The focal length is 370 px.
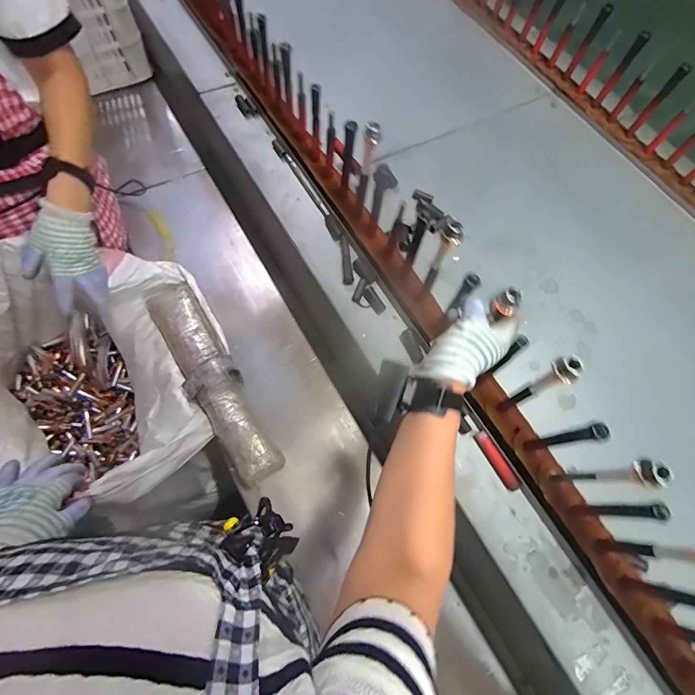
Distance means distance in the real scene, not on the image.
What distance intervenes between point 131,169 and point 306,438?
105.9cm

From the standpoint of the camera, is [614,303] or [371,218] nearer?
[371,218]

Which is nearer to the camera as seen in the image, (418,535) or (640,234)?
(418,535)

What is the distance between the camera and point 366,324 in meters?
0.629

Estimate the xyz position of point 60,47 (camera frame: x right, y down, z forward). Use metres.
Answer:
(-0.418, -0.436, 0.542)

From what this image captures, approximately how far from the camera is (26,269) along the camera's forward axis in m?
0.569

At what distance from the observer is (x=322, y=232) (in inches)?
27.48

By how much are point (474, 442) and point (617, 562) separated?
23.4 cm

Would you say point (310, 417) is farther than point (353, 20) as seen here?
No

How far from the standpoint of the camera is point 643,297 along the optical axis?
893mm

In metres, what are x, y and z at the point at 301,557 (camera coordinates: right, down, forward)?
(-0.092, 0.419, 0.744)

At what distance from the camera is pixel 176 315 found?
0.745 meters

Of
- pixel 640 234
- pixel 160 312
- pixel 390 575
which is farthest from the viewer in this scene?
pixel 640 234

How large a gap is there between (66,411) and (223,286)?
1.529 feet

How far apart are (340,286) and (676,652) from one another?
671 mm

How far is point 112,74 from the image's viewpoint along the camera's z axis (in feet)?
3.466

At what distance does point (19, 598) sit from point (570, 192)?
1.170 m

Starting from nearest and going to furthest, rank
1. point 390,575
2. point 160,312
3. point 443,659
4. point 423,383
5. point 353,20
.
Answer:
point 390,575, point 423,383, point 443,659, point 160,312, point 353,20

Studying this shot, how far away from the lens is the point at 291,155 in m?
0.753

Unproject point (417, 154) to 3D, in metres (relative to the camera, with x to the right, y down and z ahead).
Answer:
(0.150, -0.413, 0.798)

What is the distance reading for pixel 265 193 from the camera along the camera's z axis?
72.6cm

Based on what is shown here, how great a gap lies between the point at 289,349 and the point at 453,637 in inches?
23.46

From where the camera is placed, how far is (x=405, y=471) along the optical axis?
37.9 centimetres
